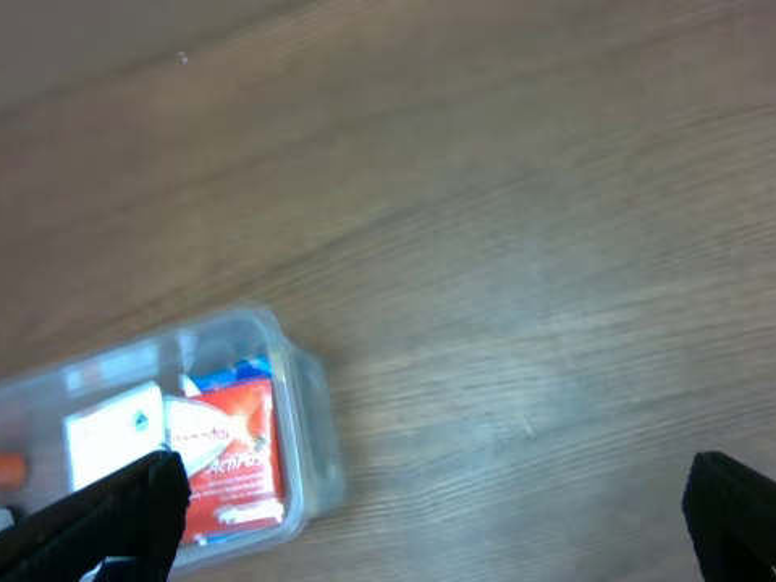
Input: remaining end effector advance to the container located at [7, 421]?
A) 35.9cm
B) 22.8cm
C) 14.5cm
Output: B) 22.8cm
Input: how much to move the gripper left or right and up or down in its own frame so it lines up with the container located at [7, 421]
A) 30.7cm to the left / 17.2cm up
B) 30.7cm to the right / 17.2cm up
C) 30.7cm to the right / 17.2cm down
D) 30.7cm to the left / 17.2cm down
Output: D) 30.7cm to the left / 17.2cm down
